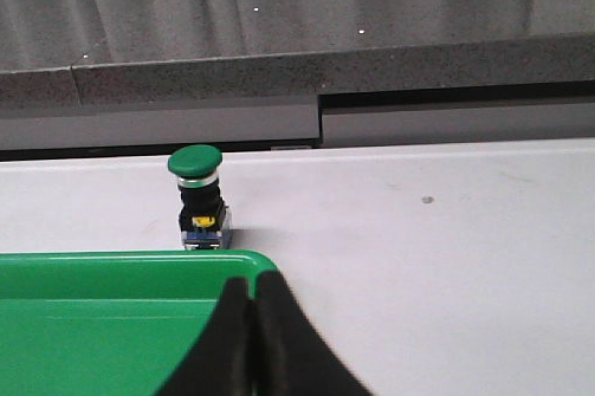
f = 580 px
Nudging the green button near (x=195, y=161) sideways with fingers on its left side in the camera's view: toward the gripper or away from the gripper?

toward the gripper

Which way, right or left, should the green button near (x=195, y=161) be pushed, as seen from the camera, to bring it to the middle of the picture?

right

